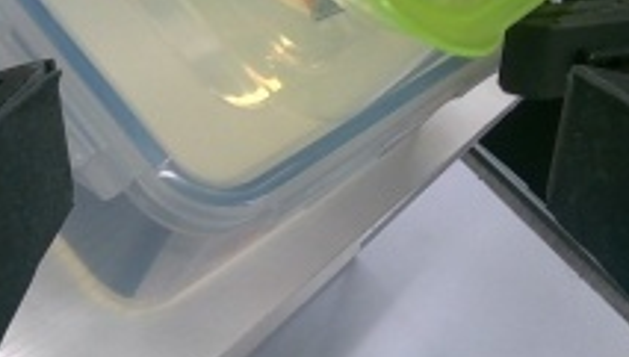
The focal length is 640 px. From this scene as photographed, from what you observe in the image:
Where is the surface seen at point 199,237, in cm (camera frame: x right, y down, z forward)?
(-2.9, 1.5, 16.1)

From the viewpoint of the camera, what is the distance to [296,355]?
0.44 meters

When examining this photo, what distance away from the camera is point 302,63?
175mm

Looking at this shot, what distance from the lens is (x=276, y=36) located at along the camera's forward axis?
0.577ft

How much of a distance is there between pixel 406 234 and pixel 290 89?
0.40 meters

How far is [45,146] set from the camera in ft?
0.30

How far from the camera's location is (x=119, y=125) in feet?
0.45

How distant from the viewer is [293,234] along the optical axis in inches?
8.99

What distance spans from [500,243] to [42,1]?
0.53 m

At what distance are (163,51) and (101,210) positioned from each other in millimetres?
43

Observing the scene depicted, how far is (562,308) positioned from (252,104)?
0.51m

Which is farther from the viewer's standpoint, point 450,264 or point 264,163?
point 450,264

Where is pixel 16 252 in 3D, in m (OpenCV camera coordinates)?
(-0.041, 0.010, 0.086)

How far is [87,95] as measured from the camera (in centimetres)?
13.8

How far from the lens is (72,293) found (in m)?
0.18

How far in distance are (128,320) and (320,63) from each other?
9.1 centimetres

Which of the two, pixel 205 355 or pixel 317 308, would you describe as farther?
pixel 317 308

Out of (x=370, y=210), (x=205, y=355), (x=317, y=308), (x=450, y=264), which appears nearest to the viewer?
(x=205, y=355)

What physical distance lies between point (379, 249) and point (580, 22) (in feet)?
1.16

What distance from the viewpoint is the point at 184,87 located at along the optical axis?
0.15m

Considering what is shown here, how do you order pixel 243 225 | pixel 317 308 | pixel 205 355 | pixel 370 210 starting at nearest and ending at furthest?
1. pixel 243 225
2. pixel 205 355
3. pixel 370 210
4. pixel 317 308

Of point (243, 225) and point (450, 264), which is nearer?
point (243, 225)

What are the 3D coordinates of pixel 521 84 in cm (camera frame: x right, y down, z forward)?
(6.3, -2.9, 19.9)
